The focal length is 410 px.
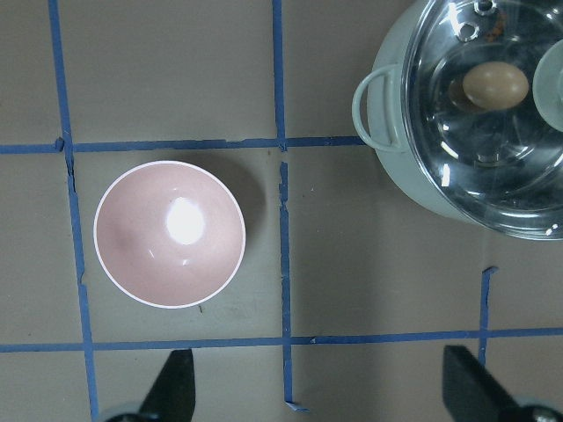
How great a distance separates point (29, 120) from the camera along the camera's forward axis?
0.45 m

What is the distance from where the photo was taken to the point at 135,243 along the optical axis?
1.495 ft

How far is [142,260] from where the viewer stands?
0.46 meters

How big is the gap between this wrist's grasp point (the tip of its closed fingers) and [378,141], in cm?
24.2

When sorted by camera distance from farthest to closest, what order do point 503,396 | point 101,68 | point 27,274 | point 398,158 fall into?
point 27,274
point 101,68
point 398,158
point 503,396

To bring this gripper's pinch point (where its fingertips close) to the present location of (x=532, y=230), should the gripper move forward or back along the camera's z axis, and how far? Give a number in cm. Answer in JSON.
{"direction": "forward", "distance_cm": 17.6}

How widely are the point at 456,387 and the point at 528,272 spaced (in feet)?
1.39

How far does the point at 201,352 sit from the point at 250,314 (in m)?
0.08

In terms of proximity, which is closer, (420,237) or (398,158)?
(398,158)

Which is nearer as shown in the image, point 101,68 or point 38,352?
point 101,68

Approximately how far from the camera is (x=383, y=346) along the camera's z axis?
498mm

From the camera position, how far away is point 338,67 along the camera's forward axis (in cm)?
44.7

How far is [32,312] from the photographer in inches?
19.09

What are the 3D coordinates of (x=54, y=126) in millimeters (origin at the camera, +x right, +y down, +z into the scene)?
(-257, -94, 452)

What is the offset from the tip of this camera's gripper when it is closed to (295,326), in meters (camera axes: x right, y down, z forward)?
(0.000, 0.082, 0.332)

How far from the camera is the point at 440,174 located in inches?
12.92

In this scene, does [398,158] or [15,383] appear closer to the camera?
[398,158]

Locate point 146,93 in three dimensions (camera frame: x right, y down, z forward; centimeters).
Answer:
(-15.3, -12.9, 44.9)

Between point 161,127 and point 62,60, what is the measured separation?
12.7 centimetres

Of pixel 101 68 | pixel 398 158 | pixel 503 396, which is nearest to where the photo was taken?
pixel 503 396

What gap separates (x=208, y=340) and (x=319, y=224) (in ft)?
0.64

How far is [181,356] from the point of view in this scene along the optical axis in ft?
0.46

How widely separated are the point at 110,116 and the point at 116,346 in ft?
0.90

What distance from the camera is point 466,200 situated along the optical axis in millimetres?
328

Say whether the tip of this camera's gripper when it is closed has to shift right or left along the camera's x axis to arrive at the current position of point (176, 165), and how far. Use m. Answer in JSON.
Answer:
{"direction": "left", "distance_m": 0.120}

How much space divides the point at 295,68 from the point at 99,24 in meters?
0.21

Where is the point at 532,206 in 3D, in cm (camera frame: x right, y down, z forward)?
(20.9, -0.3, 34.3)
